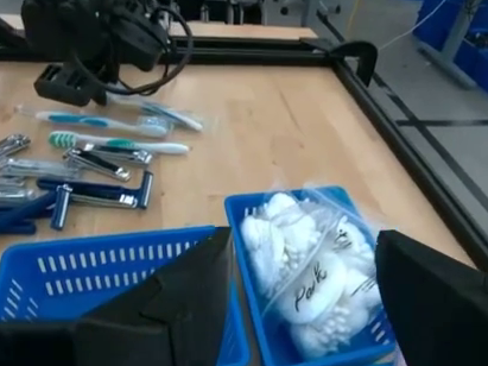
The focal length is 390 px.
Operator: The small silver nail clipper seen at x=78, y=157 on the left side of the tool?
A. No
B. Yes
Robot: B
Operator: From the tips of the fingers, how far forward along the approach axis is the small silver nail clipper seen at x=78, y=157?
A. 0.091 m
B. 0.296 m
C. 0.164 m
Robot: B
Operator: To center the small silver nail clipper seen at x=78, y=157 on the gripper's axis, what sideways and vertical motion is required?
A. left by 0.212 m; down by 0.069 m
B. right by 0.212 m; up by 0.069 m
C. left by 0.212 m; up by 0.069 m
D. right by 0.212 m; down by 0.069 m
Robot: A
